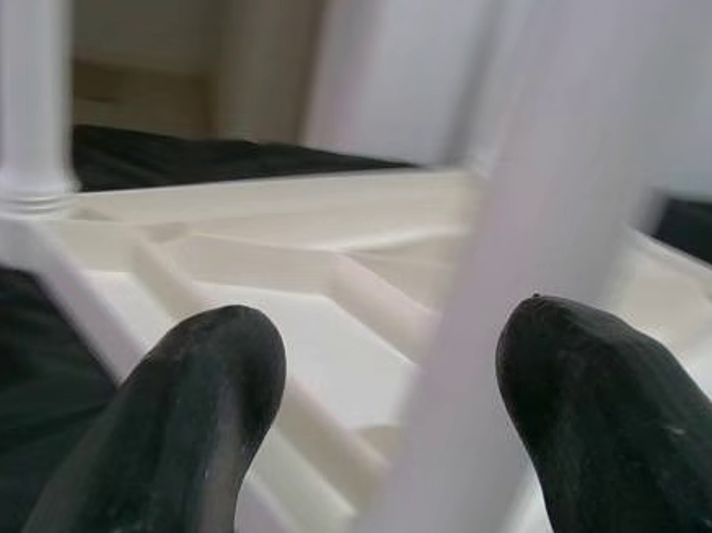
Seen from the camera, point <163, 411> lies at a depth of 2.6 inches.
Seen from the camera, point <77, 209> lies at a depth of 14.7 inches.
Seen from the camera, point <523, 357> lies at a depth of 3.7 inches.
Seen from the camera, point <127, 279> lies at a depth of 14.1 inches.
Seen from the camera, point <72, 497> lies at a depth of 2.3 inches.
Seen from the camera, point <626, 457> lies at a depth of 2.6 inches.
